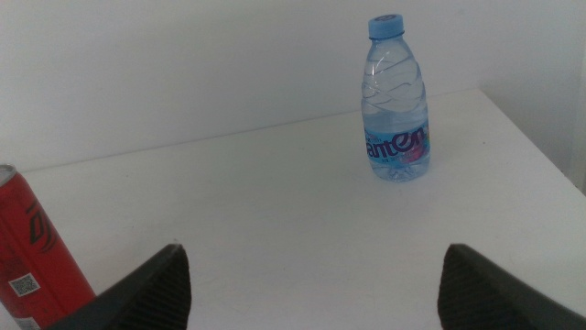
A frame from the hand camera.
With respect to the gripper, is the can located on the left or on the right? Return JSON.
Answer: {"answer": "left"}
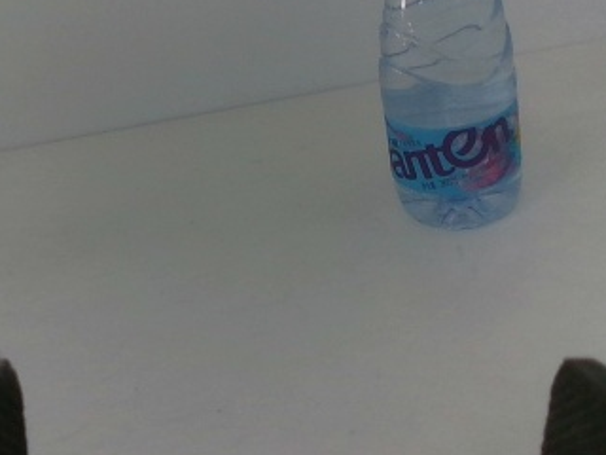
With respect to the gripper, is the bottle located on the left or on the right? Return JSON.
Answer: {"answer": "right"}
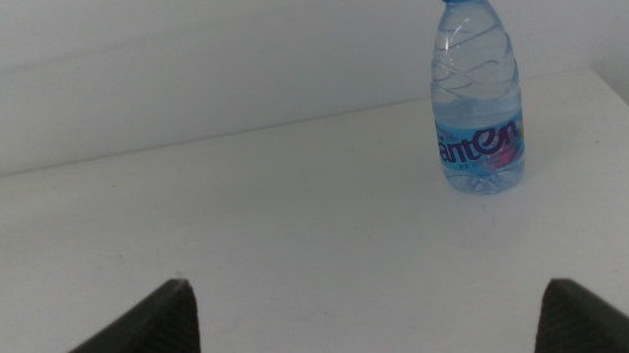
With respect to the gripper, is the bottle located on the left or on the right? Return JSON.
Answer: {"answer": "right"}
